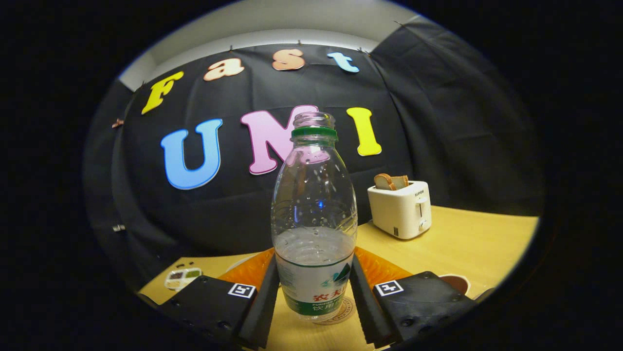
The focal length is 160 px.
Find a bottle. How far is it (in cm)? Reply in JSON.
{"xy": [314, 214], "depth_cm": 9.3}
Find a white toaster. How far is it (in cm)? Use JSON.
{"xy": [401, 209], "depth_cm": 36.3}
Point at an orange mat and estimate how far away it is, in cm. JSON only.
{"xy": [377, 268], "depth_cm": 9.3}
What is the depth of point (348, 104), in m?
0.72
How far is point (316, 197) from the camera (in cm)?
9.4
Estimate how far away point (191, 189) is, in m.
0.49
